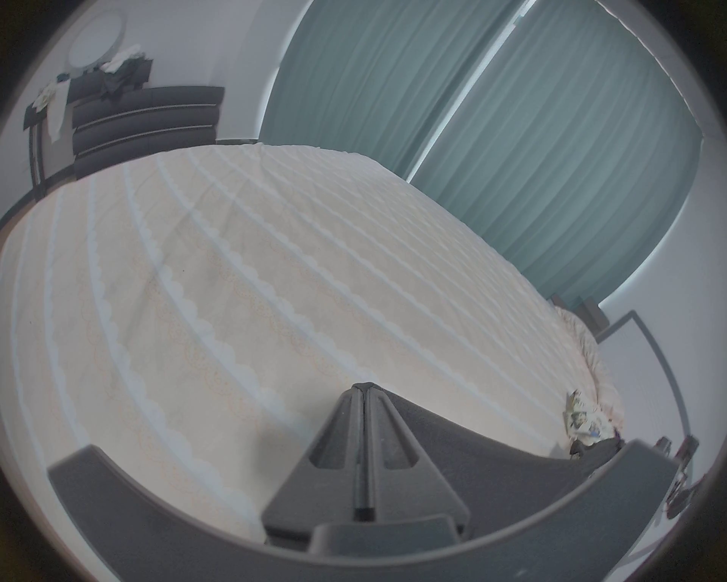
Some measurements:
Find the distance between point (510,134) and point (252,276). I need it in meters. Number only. 1.499
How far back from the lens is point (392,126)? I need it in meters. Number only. 1.085
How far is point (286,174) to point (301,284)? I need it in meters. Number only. 0.346
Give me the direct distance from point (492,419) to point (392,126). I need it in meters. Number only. 1.560
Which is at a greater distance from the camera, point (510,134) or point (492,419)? point (510,134)
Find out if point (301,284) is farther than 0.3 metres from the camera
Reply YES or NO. NO
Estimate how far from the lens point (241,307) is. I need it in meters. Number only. 0.179
